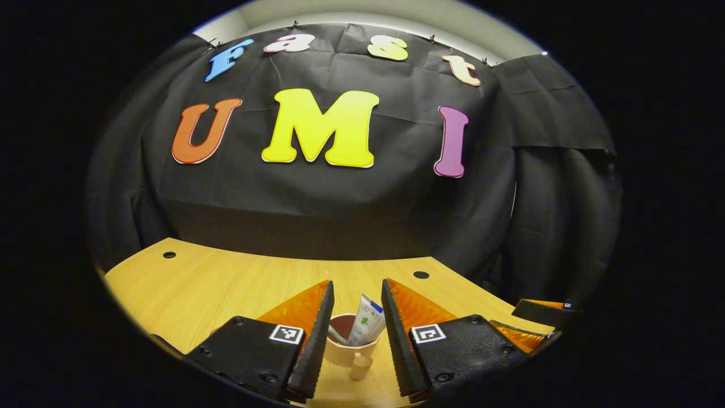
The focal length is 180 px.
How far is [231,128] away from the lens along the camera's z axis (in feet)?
1.401

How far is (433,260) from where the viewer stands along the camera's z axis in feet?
2.085

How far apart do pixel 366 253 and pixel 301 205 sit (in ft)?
0.889

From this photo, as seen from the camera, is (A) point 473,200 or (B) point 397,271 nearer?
(B) point 397,271

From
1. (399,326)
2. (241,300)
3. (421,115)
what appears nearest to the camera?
(399,326)

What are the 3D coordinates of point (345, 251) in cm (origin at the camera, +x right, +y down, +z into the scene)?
(-4.8, 16.0, 56.4)

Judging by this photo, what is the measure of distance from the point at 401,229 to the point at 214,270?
60.0 cm

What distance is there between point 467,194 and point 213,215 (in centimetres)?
92.5

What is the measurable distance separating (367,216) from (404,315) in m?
0.480

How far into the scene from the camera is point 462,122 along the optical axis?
57.3 centimetres

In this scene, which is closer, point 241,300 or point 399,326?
point 399,326

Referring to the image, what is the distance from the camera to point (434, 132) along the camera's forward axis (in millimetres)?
562

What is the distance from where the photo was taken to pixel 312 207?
51.9 centimetres

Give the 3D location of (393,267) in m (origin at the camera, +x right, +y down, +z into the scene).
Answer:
(0.110, 0.224, 0.561)

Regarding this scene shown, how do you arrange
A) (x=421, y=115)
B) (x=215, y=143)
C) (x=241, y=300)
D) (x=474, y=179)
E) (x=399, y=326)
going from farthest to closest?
(x=474, y=179), (x=421, y=115), (x=215, y=143), (x=241, y=300), (x=399, y=326)

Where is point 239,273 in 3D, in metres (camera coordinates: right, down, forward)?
(-0.316, 0.197, 0.364)

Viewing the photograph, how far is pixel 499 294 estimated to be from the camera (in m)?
0.539

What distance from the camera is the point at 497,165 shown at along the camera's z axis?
0.641 metres

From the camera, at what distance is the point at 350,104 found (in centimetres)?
50.0

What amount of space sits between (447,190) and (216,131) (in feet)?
2.822

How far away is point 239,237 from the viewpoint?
1.543 ft

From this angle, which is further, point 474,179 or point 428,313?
point 474,179

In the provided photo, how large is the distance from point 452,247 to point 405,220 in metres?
0.268
